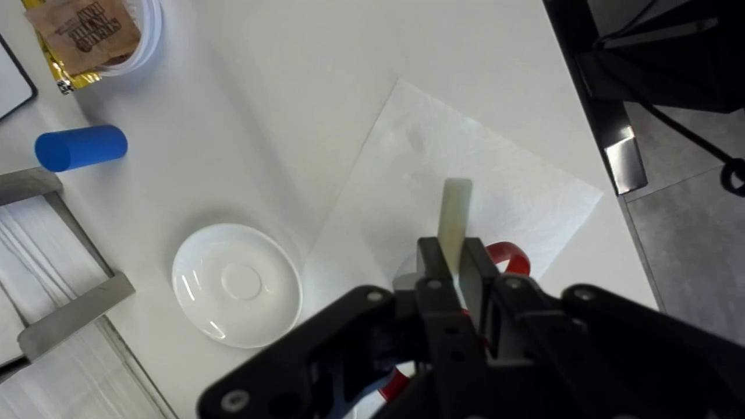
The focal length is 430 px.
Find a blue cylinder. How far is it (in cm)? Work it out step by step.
Location: (81, 147)
Edge pixels: (78, 128), (83, 166)
Span in pixels = √((83 - 78)² + (166 - 128)²) = 38 px
Physical span ≈ 2.9 cm
Distance from the camera = focal length × physical span / span in pixels = 430 × 2.9 / 38 = 32.8 cm
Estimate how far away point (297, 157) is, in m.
0.35
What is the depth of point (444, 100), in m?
0.32
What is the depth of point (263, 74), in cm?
33.6
